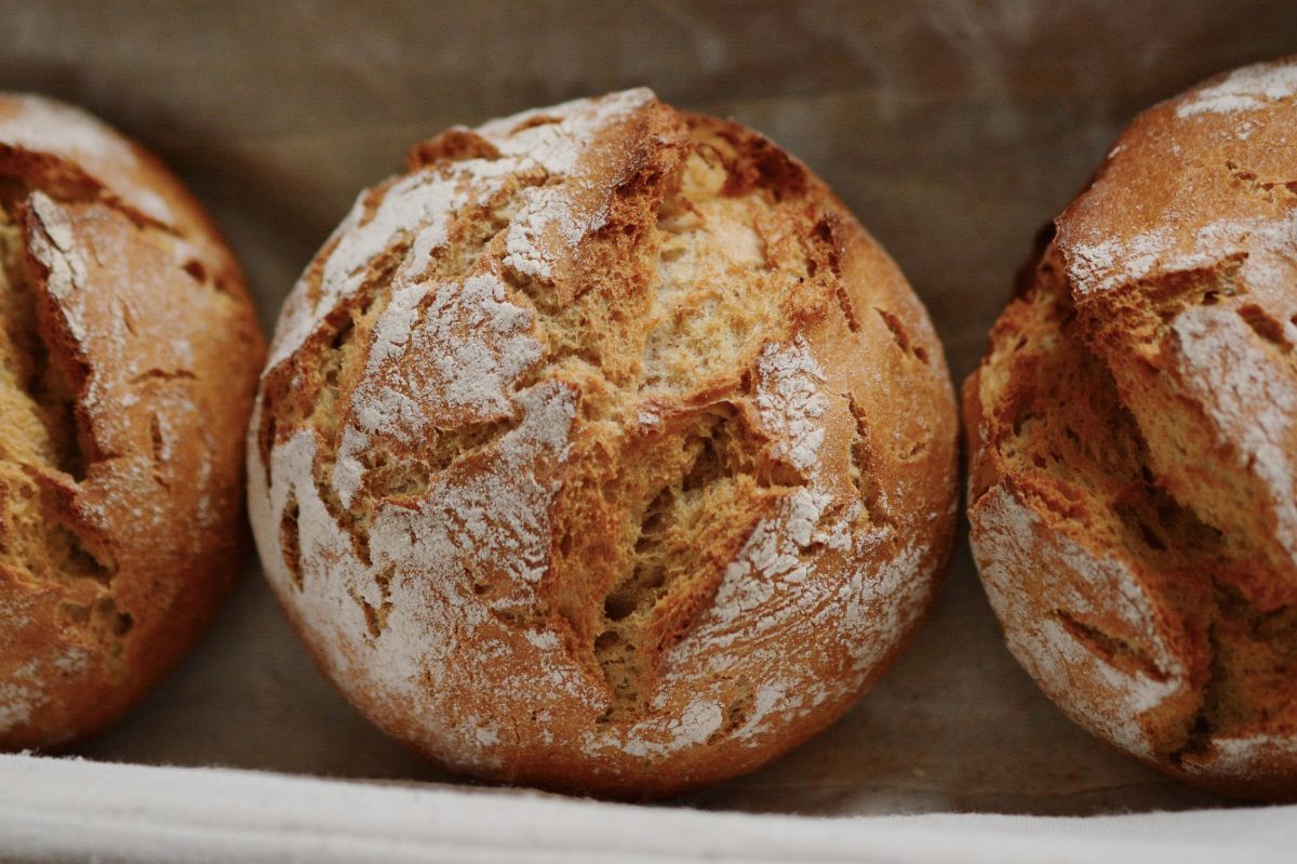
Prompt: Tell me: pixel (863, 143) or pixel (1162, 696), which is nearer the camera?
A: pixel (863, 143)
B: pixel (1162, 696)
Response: B

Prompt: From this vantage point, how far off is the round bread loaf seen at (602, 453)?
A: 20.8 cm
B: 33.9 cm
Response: B

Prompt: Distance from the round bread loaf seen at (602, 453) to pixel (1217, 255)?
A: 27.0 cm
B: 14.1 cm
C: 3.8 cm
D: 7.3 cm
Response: B

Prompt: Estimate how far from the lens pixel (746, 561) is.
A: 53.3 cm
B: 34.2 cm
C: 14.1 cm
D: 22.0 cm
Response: B

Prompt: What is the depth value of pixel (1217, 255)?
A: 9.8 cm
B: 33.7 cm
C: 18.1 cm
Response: B

